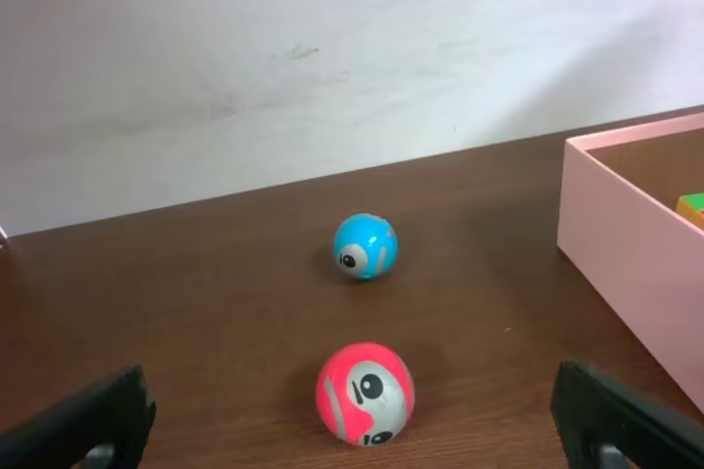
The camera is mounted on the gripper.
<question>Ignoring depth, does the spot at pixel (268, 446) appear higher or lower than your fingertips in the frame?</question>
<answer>lower</answer>
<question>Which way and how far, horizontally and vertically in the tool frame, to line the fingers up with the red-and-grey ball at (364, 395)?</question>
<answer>0.2 inches to the right; 4.1 inches down</answer>
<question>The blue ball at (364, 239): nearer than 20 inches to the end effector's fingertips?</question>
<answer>yes</answer>
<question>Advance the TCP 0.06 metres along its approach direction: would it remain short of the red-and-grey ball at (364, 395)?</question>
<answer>yes</answer>
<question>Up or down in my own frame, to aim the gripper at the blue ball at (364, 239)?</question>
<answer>down</answer>
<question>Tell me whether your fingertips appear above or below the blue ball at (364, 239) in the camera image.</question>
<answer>below</answer>
